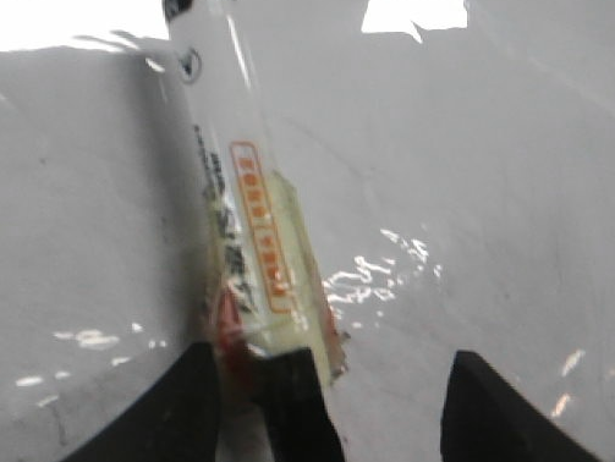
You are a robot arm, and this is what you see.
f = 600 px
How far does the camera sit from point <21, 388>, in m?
0.102 m

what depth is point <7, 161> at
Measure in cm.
10.9 cm

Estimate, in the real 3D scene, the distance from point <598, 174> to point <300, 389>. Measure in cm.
20.8 cm

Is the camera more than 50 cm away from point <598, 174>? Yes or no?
no

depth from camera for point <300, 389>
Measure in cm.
11.5 cm

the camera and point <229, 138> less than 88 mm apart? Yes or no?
no

